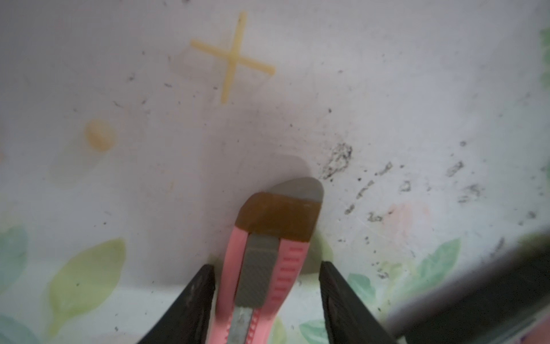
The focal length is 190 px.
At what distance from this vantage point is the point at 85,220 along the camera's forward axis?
86 mm

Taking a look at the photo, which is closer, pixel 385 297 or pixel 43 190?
pixel 43 190

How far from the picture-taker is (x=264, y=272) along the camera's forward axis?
78 millimetres

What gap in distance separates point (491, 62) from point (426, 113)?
0.102 ft

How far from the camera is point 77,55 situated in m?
0.07

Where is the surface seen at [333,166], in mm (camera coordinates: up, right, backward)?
(0, 28, -86)

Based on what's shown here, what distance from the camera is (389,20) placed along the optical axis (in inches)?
2.93

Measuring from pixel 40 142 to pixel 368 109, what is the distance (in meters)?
0.14

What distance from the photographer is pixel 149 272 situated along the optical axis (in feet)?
0.30

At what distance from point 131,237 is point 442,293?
16.1 centimetres

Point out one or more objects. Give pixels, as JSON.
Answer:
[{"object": "pink art knife", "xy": [268, 226]}]

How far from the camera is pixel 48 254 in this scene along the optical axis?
8.8cm

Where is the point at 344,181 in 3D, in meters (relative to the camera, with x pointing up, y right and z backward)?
(-0.006, 0.034, -0.088)

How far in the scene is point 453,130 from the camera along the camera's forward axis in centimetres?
8.5

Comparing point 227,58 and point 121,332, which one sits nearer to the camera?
point 227,58

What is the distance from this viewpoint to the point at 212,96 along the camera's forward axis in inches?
3.03

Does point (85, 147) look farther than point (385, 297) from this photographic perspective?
No
